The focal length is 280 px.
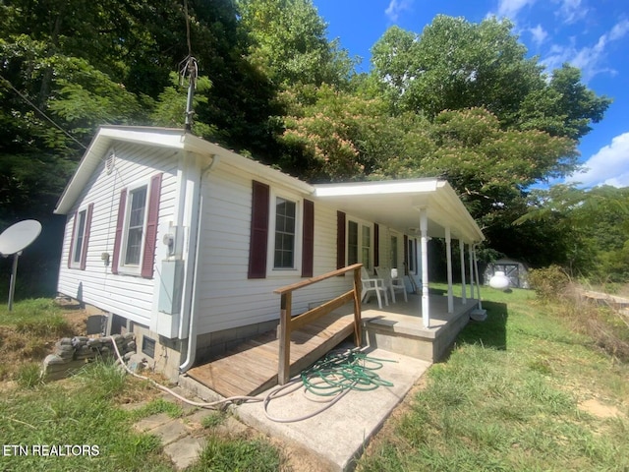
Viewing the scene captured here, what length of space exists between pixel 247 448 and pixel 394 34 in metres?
24.0

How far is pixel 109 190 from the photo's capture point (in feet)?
19.0

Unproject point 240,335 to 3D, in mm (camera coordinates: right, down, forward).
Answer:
(-1090, 1465, 4121)

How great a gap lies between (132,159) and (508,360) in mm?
7002

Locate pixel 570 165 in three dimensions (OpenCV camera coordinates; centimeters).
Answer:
(1165, -320, 1277)

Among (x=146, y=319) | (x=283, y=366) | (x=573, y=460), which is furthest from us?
(x=146, y=319)

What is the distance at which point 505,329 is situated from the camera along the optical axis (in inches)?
238

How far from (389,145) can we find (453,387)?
11622 millimetres

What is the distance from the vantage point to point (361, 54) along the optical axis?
18.0m

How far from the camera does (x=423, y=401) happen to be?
2.99 m

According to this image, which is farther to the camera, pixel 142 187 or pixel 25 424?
pixel 142 187

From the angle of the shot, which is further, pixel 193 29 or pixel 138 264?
pixel 193 29

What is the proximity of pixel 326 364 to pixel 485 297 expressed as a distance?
31.4ft

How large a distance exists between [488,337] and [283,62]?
1521 cm

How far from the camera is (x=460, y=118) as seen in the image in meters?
13.3

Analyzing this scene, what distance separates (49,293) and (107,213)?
5245mm

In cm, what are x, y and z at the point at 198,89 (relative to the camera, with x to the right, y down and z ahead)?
(-394, -494, 950)

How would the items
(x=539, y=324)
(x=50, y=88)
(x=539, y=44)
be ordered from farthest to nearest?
(x=539, y=44), (x=50, y=88), (x=539, y=324)

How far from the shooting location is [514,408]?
2.81m

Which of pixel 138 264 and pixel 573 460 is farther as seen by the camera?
pixel 138 264

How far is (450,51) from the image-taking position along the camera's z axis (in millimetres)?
16938

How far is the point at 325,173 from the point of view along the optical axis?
1209cm

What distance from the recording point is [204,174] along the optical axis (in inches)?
145
